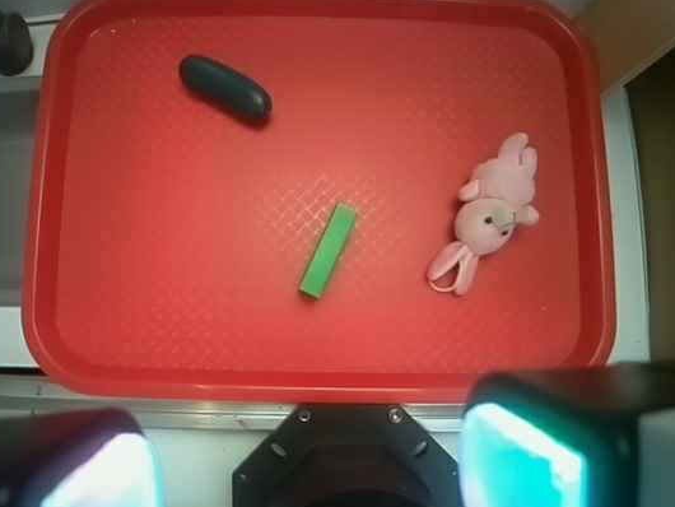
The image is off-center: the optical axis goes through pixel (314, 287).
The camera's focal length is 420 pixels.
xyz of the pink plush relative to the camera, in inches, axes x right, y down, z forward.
(4.6, -2.0, 10.9)

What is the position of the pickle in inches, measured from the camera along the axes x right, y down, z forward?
(-2.4, -5.4, 11.2)

